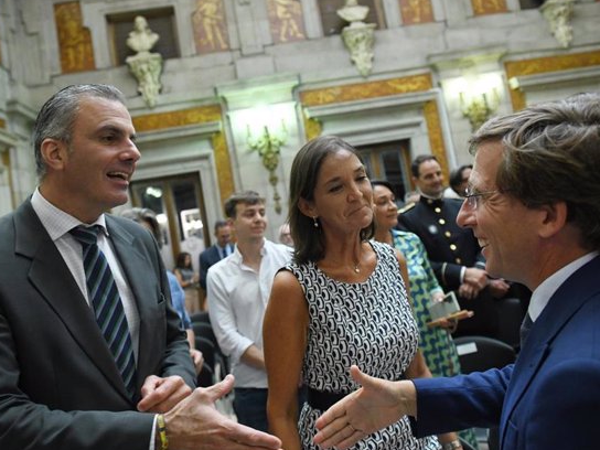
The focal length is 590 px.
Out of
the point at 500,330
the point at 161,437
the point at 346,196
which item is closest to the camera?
the point at 161,437

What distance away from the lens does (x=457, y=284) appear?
418cm

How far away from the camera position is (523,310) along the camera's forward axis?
3175 mm

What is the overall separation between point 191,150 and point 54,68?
8.62 feet

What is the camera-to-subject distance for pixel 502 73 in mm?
9719

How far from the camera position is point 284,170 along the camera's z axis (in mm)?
9474

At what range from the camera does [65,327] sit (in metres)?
1.57

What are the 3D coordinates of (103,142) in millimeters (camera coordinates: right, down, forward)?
(-598, -250, 1802)

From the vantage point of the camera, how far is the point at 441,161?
962 cm

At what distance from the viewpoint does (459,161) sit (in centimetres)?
953

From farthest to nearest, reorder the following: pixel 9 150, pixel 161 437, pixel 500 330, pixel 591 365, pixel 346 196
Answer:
pixel 9 150
pixel 500 330
pixel 346 196
pixel 161 437
pixel 591 365

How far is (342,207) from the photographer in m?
1.99

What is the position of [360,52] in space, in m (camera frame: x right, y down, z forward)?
(0.98, -2.81, 9.66)

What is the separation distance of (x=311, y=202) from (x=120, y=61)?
891 cm

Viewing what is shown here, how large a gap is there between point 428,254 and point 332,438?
327 cm

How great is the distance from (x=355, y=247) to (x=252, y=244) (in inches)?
62.3

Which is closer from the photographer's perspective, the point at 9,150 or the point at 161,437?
the point at 161,437

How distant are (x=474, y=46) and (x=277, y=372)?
29.5 feet

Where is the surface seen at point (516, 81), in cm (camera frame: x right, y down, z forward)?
(354, -235, 966)

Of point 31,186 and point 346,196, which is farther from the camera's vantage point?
point 31,186

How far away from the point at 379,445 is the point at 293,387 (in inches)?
12.2

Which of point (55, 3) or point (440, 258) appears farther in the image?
point (55, 3)

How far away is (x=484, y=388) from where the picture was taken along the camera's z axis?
148 cm
